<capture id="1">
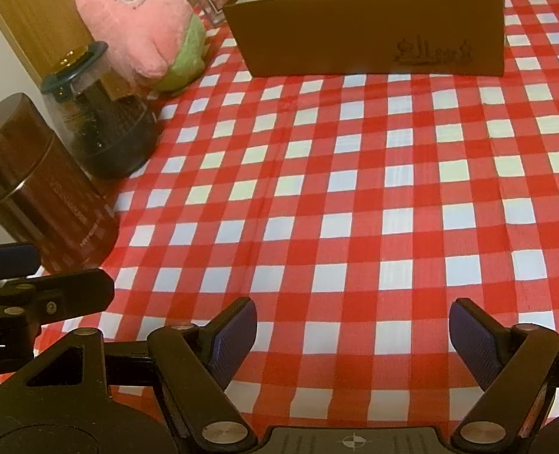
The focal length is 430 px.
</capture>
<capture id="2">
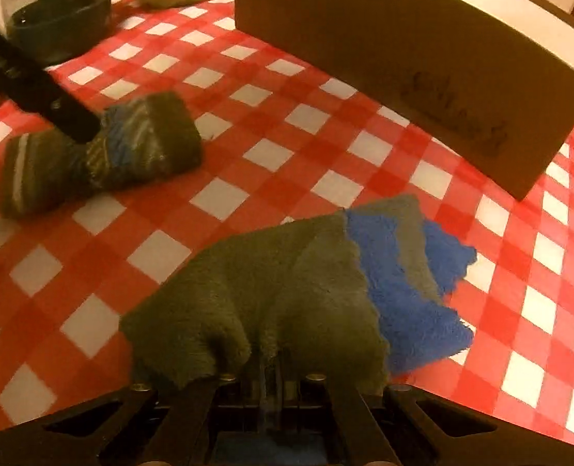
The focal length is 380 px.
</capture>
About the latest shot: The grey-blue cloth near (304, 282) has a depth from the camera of 15.2 cm.
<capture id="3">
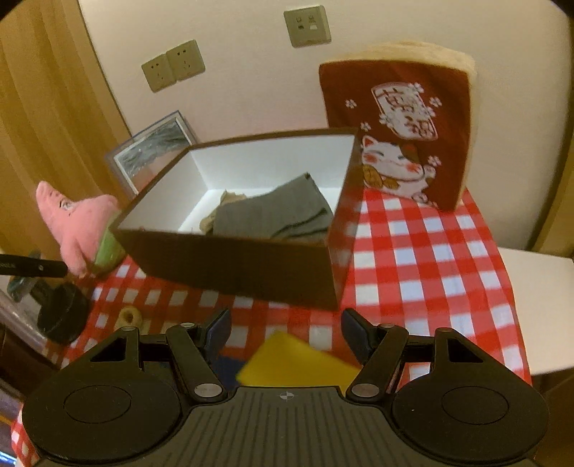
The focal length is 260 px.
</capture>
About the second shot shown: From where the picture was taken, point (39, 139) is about 24.0 cm away.
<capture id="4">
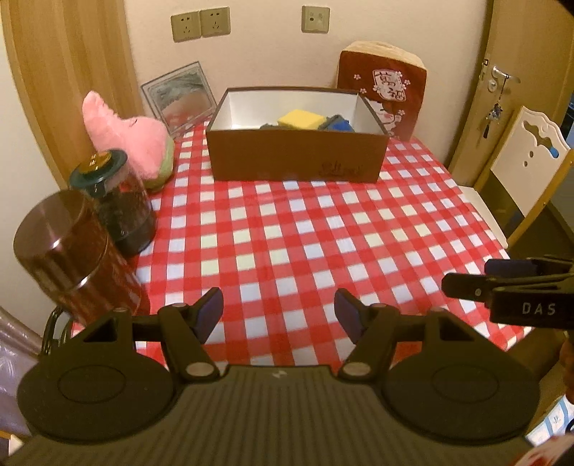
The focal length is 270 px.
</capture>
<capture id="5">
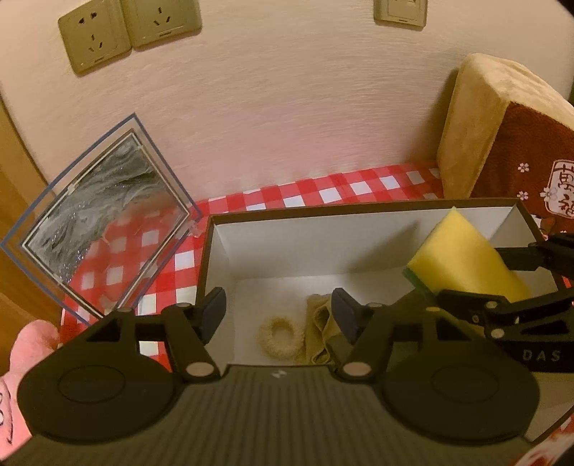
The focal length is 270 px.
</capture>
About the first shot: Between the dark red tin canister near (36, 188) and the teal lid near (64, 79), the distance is 15.2 cm.
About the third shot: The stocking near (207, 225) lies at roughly 45.8 cm from the camera.
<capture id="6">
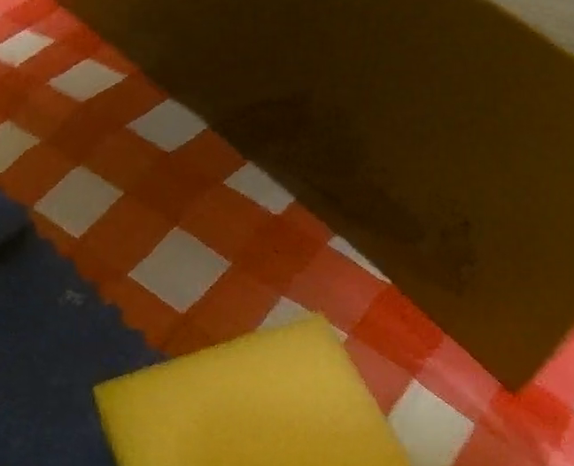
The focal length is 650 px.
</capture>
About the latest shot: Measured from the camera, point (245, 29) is 23.0 cm away.
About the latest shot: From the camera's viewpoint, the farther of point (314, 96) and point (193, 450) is point (314, 96).
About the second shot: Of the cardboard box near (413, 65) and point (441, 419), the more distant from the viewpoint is the cardboard box near (413, 65).
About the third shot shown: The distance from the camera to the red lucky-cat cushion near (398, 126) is 32.7 cm.
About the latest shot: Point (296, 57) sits 21.7 cm from the camera.
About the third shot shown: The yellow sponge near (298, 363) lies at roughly 24.2 cm from the camera.
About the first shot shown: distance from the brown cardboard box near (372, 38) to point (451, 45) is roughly 9.2 cm
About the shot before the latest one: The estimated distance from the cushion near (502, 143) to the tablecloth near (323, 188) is 26.8 cm.
